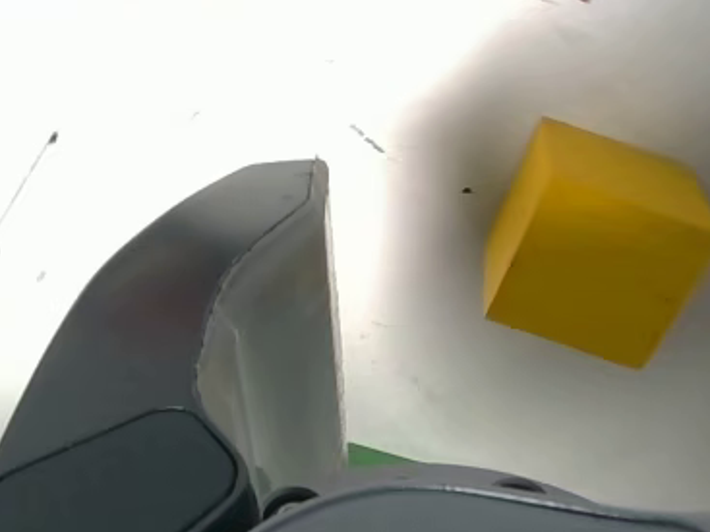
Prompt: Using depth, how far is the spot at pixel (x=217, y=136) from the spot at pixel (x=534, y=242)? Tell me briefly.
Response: 3.8 inches or so.

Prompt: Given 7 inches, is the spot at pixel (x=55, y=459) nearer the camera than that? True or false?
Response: true

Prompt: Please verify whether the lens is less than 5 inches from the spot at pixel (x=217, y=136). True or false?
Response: false

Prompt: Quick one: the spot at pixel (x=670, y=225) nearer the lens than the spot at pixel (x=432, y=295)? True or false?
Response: true

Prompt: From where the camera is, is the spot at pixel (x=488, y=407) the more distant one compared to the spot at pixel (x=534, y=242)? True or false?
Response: true

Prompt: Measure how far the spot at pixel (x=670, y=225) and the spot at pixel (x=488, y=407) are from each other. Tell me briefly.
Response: Roughly 4.0 inches in a straight line.

